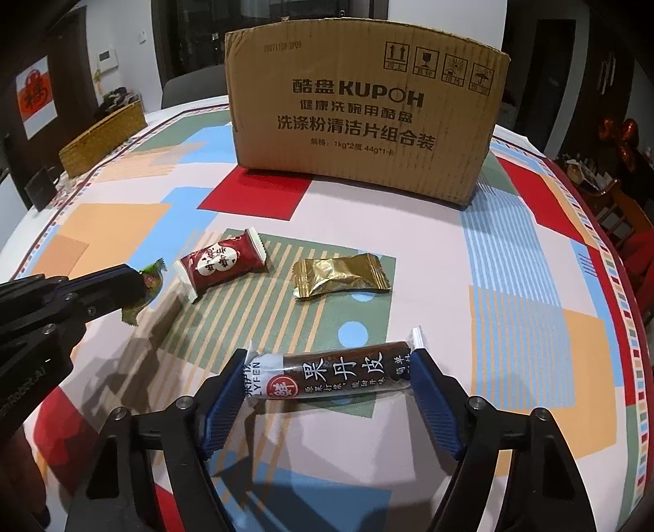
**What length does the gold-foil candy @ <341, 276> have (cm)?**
5.7 cm, roughly.

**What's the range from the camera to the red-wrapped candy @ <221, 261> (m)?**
0.145 m.

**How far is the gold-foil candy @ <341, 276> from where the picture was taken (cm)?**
14.9 cm from the camera.

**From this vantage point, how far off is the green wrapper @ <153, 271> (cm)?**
I'd estimate 11.4 cm.

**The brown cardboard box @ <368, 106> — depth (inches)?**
The brown cardboard box @ <368, 106> sits about 6.2 in away.

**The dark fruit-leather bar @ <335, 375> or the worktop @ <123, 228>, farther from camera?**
The worktop is deeper.

